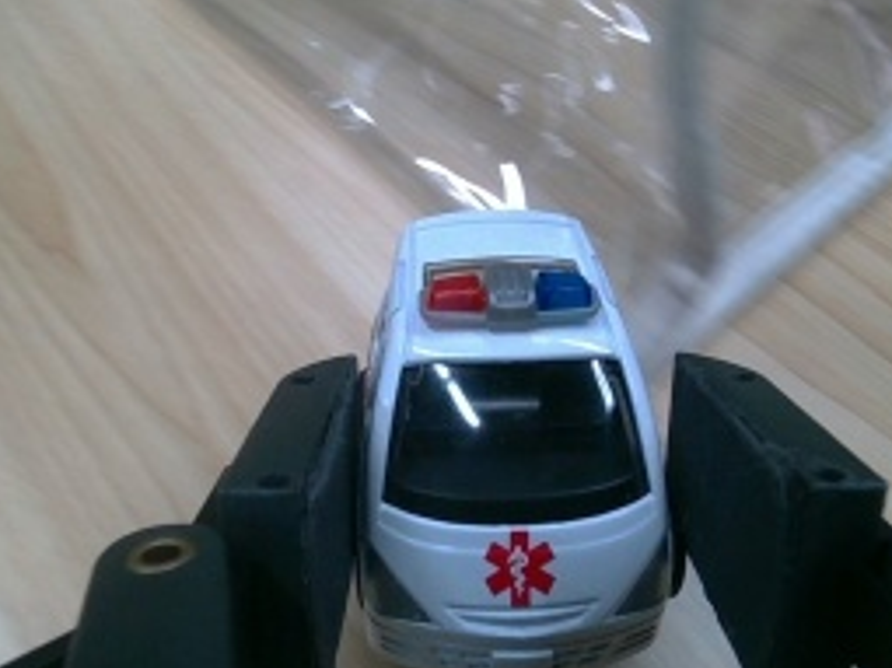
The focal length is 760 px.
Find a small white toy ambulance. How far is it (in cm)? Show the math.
Pixel: (512, 557)
Edges: (369, 444), (655, 444)
Size in pixels = 655 - 369 = 286 px
True size ~ 3.2 cm
Depth = focal length * true size / size in pixels = 760 * 3.2 / 286 = 8.5 cm
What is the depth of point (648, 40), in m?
0.21
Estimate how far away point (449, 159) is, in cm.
17.8
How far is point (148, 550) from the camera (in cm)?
6.4
